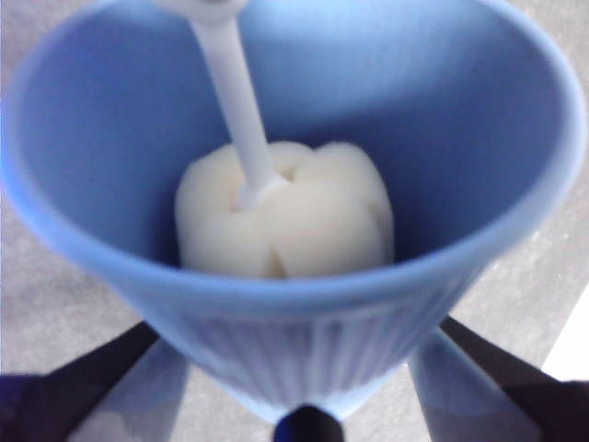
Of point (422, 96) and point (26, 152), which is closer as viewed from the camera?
point (26, 152)

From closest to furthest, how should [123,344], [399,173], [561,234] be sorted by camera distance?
[123,344] < [399,173] < [561,234]

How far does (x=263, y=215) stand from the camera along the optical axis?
0.313 feet

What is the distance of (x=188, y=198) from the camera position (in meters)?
0.104

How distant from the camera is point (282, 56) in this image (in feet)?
0.370

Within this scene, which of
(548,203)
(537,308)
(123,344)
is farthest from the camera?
(537,308)

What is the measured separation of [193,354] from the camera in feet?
0.275

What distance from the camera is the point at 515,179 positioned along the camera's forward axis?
0.262ft

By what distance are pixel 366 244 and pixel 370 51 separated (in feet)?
0.168

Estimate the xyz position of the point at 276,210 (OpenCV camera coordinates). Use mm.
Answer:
(-6, -2, 95)

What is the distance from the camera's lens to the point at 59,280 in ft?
0.528

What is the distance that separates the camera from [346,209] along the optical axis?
95mm

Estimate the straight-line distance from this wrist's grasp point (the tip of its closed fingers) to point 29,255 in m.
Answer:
0.100

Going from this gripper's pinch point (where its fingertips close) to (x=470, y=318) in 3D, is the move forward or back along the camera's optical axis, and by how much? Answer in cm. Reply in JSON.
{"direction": "forward", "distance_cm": 29.1}

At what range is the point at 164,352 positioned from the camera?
0.095 meters

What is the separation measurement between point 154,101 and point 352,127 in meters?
0.055

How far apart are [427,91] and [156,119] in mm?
68

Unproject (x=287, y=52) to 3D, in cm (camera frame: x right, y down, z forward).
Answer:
(-0.4, -4.5, 11.2)

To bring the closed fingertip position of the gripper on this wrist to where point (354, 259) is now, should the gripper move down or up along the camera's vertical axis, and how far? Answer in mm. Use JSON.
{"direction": "up", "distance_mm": 17}

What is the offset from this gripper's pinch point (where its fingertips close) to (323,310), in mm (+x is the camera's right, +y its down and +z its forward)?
(3, -13, -75)

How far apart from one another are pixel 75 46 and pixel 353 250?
0.232ft

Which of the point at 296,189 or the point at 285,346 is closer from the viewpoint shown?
the point at 285,346

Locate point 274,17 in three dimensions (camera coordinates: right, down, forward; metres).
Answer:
(-0.007, -0.051, 0.106)

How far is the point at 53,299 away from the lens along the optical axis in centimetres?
16.3

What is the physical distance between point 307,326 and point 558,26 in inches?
12.49

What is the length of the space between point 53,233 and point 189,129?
0.057 metres

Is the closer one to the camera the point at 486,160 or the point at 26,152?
the point at 26,152
